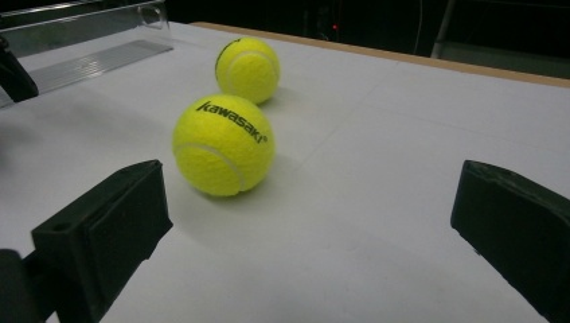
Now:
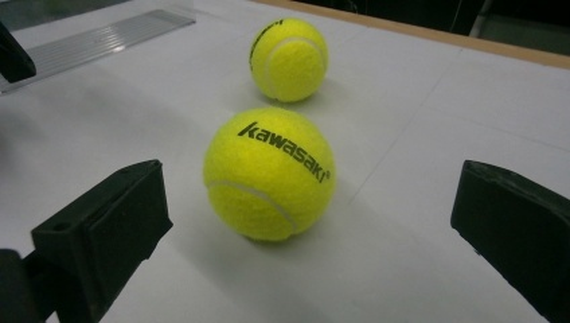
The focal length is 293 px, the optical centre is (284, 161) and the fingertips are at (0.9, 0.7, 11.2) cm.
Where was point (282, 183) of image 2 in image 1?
[228, 141]
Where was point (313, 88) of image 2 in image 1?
[268, 92]
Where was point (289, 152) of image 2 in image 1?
[233, 120]
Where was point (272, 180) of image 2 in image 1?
[220, 139]
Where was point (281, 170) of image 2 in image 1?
[227, 131]
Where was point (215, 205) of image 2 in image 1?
[180, 165]
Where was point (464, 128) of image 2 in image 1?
[395, 119]
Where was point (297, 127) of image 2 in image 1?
[240, 103]
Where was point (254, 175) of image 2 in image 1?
[207, 136]
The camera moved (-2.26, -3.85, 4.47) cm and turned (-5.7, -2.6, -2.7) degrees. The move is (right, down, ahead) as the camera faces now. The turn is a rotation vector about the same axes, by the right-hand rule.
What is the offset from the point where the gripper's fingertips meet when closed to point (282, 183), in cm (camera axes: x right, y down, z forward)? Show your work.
Same point in image 1: (228, 141)
Lens distortion: small
Without the rotation = (228, 141) rotated by (5.7, 2.6, 2.7) degrees = (243, 109)
Shift in y = 109 - 183 = -74 px
Pixels from centre = 109 - 161 = -52 px
Depth = (focal length × move down - pixels from centre × move ahead) / shift = (293 × (-3.85) - (-52) × 4.47) / (-74) = (-1128.05 - (-232.44)) / (-74) = -895.61 / (-74) = 12.1 cm
Right of the camera = (x - centre x) × depth / focal length = (282 - 284) × 12.1 / 293 = -0.1 cm
Down from the camera = (y - centre y) × depth / focal length = (183 - 161) × 12.1 / 293 = 0.9 cm
From the fingertips = (right, down, depth) - fingertips = (-0.1, 0.9, 12.1) - (0.9, 0.7, 11.2) = (-1.0, 0.2, 0.9) cm
If I closed now, would that point be between the fingertips? maybe
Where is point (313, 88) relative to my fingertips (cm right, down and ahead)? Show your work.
Same point in image 1: (268, 92)
Lens distortion: small
Without the rotation = (268, 92) rotated by (5.7, 2.6, 2.7) degrees = (285, 60)
Shift in x = 285 - 313 = -28 px
Pixels from centre = 285 - 284 = 1 px
Depth = (focal length × move right - pixels from centre × move ahead) / shift = (293 × (-2.26) - 1 × 4.47) / (-28) = (-662.18 - 4.47) / (-28) = -666.65 / (-28) = 23.8 cm
Right of the camera = (x - centre x) × depth / focal length = (313 - 284) × 23.8 / 293 = 2.4 cm
Down from the camera = (y - centre y) × depth / focal length = (88 - 161) × 23.8 / 293 = -5.9 cm
From the fingertips = (right, down, depth) - fingertips = (2.4, -5.9, 23.8) - (0.9, 0.7, 11.2) = (1.5, -6.6, 12.6) cm
If I closed now, would that point be between the fingertips? no
